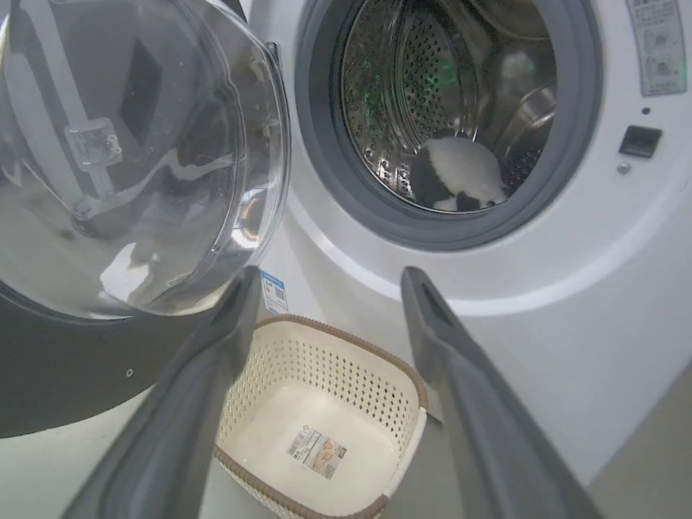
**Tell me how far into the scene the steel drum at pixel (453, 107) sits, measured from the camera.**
Estimated at 70.8 centimetres.

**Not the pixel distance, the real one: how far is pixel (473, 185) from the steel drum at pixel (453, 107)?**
They're about 22.1 centimetres apart.

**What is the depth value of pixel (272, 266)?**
Its depth is about 66.9 centimetres.

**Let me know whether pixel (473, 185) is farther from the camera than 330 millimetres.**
yes

